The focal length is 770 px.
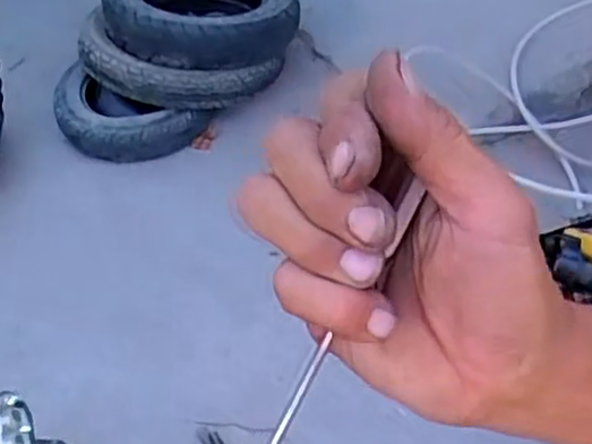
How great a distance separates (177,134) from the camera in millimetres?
1384

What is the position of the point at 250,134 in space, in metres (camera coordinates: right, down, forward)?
(-0.086, -0.165, 1.440)

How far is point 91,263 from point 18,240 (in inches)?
5.22

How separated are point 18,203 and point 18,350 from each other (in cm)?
30.9

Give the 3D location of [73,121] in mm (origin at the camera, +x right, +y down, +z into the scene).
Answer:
(-412, -185, 1401)

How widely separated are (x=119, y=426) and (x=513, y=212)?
92.6 cm

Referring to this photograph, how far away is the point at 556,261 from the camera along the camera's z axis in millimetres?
1057

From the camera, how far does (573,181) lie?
140.1 centimetres

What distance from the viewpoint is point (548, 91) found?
1460 mm

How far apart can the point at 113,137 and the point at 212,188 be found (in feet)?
0.654

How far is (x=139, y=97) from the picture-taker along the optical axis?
1.375 metres

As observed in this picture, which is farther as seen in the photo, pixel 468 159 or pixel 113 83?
pixel 113 83

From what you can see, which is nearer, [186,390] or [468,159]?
[468,159]

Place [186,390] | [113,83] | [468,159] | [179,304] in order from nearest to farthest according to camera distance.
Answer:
[468,159] → [186,390] → [179,304] → [113,83]

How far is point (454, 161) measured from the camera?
0.248 m

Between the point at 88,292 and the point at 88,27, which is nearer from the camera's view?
the point at 88,292

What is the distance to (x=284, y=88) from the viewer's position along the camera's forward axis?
1.465 meters

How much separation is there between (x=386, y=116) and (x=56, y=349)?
0.990 meters

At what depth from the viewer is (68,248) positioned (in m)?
1.273

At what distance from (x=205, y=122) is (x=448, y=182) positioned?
1183 millimetres

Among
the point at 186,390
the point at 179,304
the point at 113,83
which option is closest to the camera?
the point at 186,390

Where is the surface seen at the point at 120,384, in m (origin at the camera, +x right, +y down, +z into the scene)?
(-0.254, 0.235, 1.107)

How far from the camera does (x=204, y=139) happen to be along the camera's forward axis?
55.67 inches
